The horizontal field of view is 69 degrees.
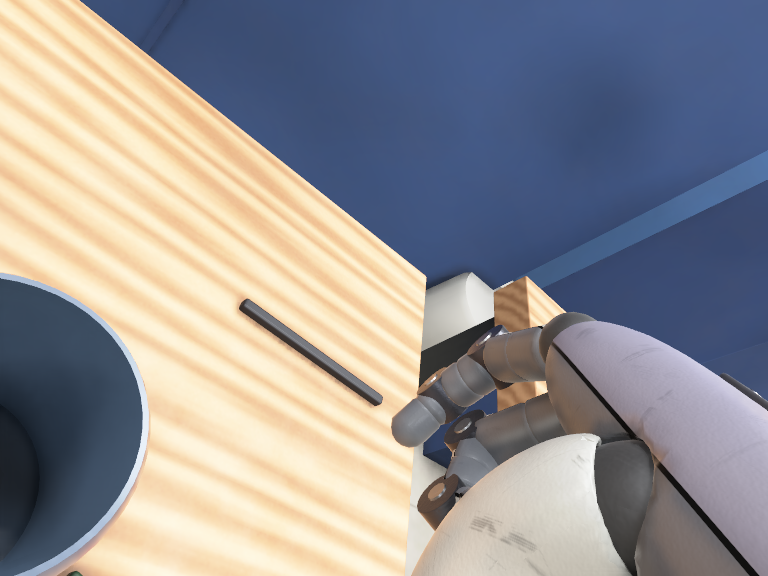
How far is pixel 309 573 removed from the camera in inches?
12.74

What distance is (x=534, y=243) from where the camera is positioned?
5.002ft

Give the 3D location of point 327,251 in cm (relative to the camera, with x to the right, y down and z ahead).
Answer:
(-4.7, -3.0, 46.0)

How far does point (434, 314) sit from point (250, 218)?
1212 mm

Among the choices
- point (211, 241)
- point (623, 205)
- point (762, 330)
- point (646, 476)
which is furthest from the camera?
point (623, 205)

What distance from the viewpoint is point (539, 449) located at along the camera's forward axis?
8.1cm

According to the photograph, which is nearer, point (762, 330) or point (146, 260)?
point (146, 260)

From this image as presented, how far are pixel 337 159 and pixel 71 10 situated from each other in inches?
40.28

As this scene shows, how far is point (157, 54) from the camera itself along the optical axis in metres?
1.227

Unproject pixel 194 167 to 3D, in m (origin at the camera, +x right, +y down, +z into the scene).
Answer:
(-0.134, -0.085, 0.394)

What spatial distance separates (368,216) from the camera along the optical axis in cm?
151.4

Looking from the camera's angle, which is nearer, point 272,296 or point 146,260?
point 146,260

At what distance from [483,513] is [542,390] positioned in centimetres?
53.3

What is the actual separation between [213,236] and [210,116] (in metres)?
0.110

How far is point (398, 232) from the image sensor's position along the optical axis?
154.7 cm

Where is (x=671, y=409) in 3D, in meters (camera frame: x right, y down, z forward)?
(0.039, 0.017, 0.076)

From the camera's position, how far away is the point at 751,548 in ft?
0.184

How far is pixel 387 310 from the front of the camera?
19.08 inches

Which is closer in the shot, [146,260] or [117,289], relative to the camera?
[117,289]

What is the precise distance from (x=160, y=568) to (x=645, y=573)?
26.6cm

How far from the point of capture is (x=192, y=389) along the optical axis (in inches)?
12.61

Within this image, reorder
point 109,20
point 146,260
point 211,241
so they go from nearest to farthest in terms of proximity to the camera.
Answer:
point 146,260 < point 211,241 < point 109,20

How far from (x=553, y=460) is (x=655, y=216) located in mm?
2367
